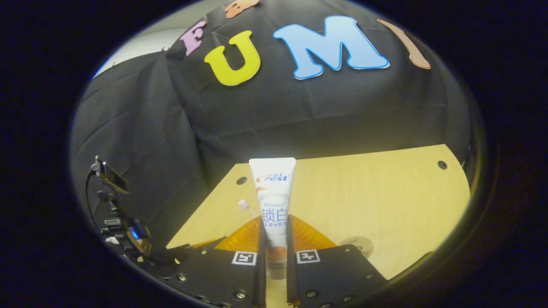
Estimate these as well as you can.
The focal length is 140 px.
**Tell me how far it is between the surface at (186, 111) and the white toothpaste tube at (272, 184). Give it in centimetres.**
103.3 cm

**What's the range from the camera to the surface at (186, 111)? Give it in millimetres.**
807 mm

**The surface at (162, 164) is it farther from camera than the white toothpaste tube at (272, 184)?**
yep

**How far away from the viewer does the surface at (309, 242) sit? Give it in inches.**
3.4 in

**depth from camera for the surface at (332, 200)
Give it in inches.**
13.6 in

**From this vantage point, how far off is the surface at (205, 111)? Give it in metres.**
0.731 m

